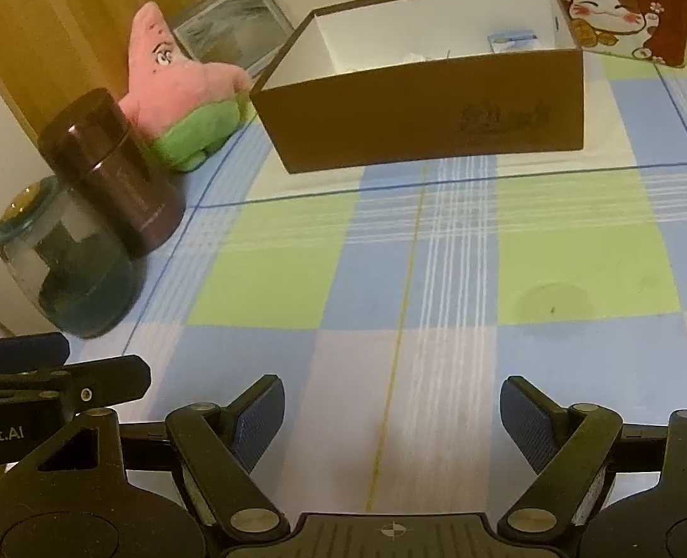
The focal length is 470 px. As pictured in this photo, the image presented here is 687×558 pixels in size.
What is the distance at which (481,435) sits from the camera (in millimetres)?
294

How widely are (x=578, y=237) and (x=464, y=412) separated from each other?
183mm

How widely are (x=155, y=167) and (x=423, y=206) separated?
1.063 feet

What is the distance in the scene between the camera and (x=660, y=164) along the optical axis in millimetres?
383

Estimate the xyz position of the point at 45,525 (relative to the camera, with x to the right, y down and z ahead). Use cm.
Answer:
(-4.3, 3.5, 5.0)

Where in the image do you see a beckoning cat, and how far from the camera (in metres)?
[608,15], 0.476 metres

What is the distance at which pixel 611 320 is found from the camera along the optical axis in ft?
1.018

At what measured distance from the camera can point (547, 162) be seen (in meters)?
0.436

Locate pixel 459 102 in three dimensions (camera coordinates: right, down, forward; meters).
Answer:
(0.109, -0.170, 0.423)

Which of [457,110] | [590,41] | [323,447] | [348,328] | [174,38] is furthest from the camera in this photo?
[174,38]

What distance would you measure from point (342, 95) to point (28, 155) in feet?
1.327

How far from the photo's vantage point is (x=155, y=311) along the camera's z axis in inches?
18.98

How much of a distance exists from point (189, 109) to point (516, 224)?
43.6 centimetres

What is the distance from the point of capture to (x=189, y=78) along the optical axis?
0.568 metres

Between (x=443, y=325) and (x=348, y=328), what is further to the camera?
(x=348, y=328)

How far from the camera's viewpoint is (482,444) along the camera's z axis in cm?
29.0

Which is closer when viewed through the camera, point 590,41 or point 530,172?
point 530,172

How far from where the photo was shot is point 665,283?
30.9 cm
